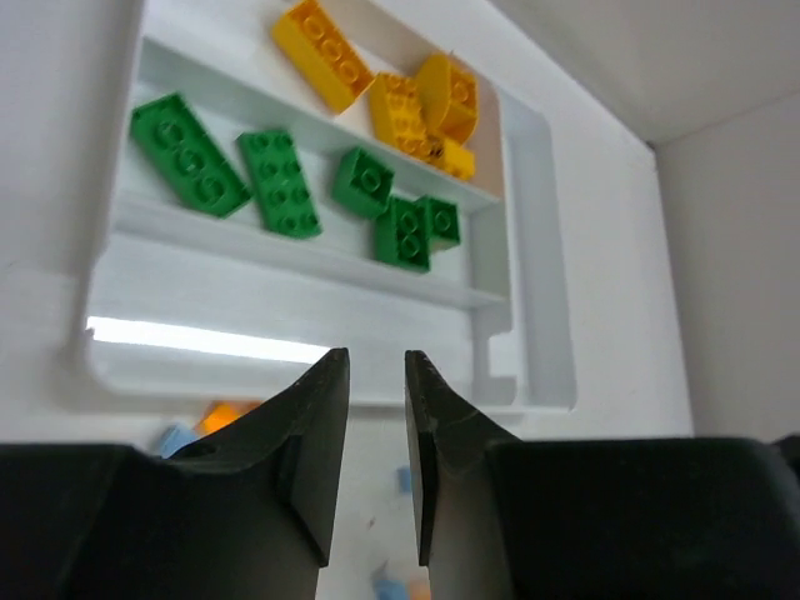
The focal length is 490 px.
What is the projected distance from the fingertips to the green brick seen at [170, 136] along the approach direction in cm?
That'd be 13.4 centimetres.
How far ahead of the fingertips is the yellow lego brick seen at [306, 34], measured along the gripper's pointing direction in cm?
Around 23.3 centimetres to go.
The green brick seen at [170, 136] is on the left or the right of the end effector?
Left.
What side-to-side motion aligns the claw with the studded yellow lego seen at [395, 106] in cm?
Something like 0.2 centimetres right.
Would you need to slide right to line up with the yellow lego brick seen at [306, 34]? Answer yes or no.
No
